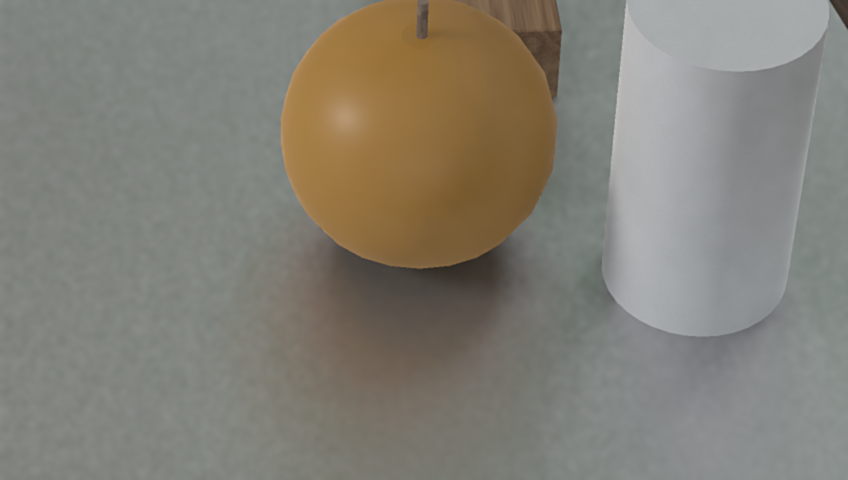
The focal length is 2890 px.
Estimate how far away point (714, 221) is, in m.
0.641
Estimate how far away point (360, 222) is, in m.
0.650
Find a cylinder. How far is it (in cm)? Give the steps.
Pixel: (710, 158)
Edges: (612, 154), (803, 172)
Apparent size = √((803 - 612)² + (172 - 154)²) = 192 px
Actual size ≈ 4.3 cm
Depth = focal length · actual size / apparent size = 2890 · 4.3 / 192 = 64.7 cm
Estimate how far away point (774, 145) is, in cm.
62.9
